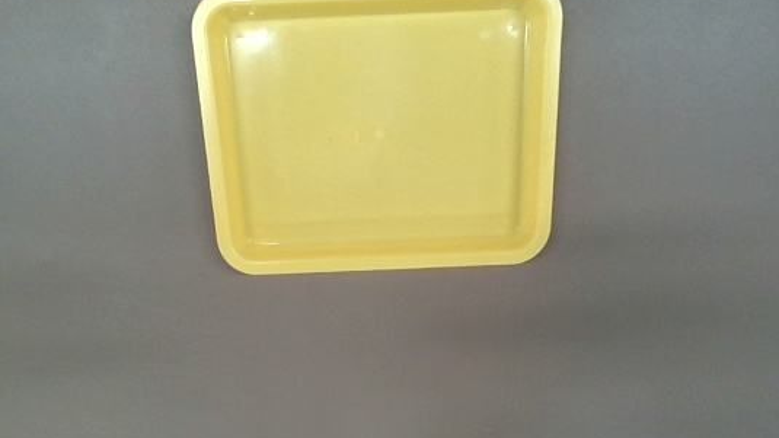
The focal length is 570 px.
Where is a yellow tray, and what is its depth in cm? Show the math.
Position in the image: (379, 114)
Endpoints: (205, 132), (554, 117)
Span in pixels = sqrt((554 - 205)**2 + (132 - 117)**2) = 349 px
Real span ~ 33.1 cm
Distance from the camera = focal length * real span / span in pixels = 570 * 33.1 / 349 = 54.1 cm
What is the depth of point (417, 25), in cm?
52.9
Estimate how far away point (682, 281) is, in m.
0.606
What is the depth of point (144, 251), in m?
0.599
